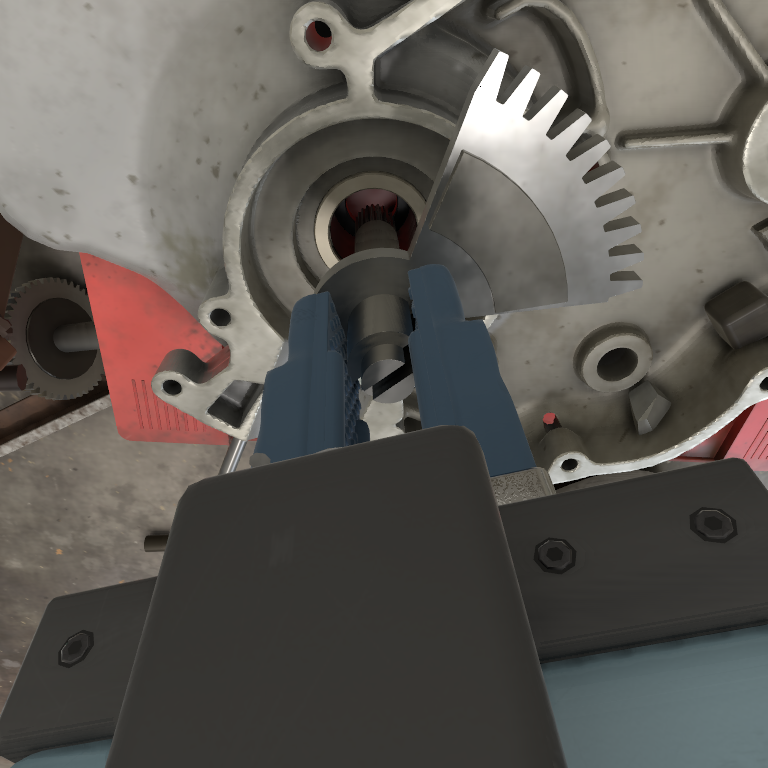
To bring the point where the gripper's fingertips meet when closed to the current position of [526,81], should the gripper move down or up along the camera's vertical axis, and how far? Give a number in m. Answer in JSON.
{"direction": "up", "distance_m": 0.050}

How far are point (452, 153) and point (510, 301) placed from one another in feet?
0.139

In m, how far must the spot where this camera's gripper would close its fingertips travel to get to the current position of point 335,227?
0.096

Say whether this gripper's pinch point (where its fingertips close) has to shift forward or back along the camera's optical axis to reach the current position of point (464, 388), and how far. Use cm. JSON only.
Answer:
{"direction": "back", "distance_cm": 5.1}

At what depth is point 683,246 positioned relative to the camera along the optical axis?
235 mm

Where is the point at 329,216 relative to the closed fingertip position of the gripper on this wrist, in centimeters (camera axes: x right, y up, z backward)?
(-1.9, 4.5, -5.4)

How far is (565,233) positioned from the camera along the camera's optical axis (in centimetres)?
14.8

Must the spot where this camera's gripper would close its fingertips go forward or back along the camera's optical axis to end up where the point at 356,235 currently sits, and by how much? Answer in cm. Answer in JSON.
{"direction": "forward", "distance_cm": 5.2}

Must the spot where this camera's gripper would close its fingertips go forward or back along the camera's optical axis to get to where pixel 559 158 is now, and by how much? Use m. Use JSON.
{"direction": "back", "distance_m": 0.020}

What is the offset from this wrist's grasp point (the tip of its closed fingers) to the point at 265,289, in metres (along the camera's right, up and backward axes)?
(-0.044, 0.019, -0.060)

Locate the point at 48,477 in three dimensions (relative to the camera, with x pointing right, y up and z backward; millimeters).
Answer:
(-358, -100, -615)

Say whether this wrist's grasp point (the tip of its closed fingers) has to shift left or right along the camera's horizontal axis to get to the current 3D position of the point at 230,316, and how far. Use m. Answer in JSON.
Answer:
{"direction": "left", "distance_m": 0.054}

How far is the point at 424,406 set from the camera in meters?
0.108

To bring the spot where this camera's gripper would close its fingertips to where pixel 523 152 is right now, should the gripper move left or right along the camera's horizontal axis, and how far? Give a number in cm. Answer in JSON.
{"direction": "right", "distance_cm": 3.4}

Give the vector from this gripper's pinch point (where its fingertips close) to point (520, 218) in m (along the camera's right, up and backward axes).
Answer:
(0.035, 0.025, 0.014)

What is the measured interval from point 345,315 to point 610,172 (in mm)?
76

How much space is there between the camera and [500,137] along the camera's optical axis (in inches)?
5.28

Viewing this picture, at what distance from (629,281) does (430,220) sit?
0.191ft

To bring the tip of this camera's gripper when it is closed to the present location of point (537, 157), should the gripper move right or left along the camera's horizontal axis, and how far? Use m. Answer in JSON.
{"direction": "right", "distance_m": 0.037}

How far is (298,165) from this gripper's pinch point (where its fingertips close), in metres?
0.073
